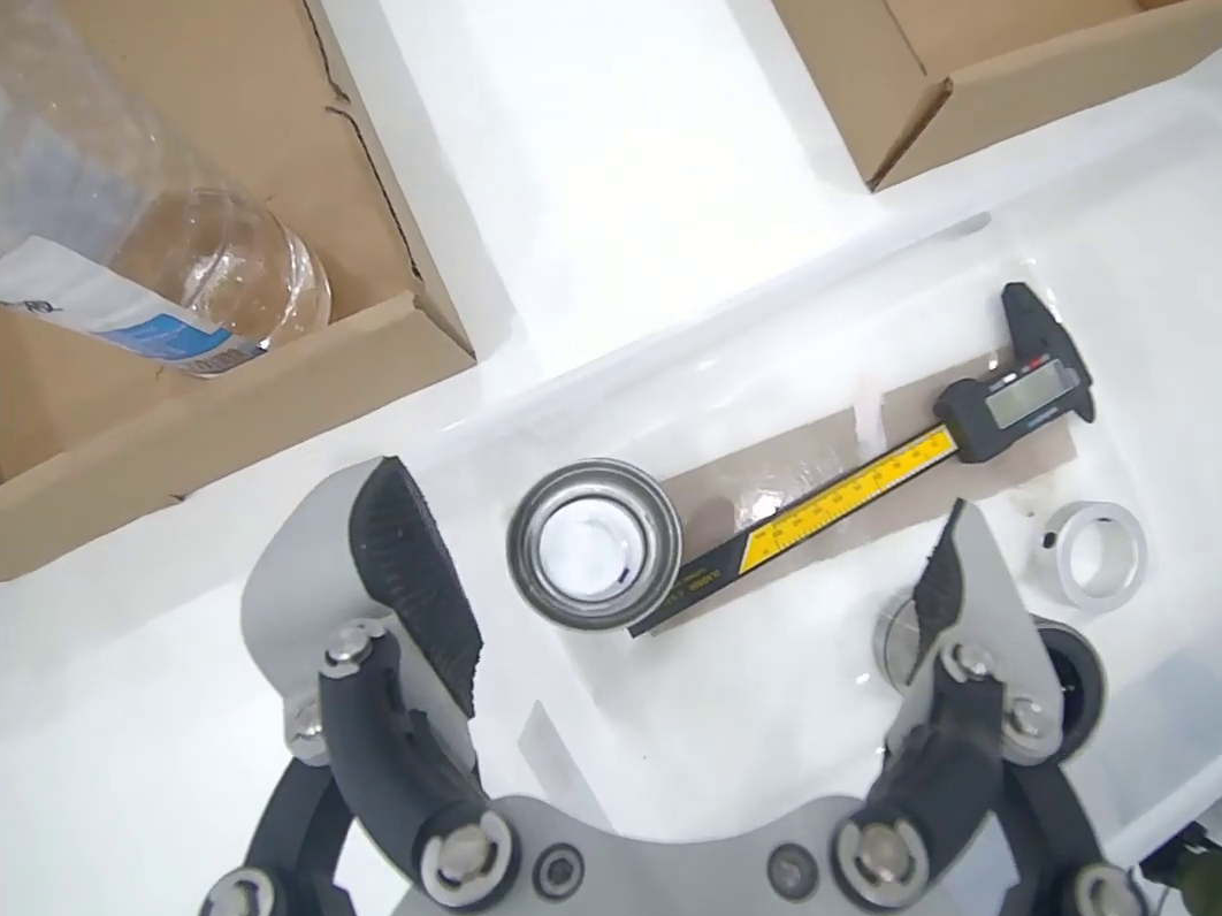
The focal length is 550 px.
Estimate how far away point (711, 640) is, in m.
0.234
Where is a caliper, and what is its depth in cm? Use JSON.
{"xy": [898, 471], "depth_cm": 23.6}
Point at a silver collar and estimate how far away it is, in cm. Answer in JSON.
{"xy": [1066, 564], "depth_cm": 23.8}
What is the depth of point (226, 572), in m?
0.210
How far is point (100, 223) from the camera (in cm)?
10.4
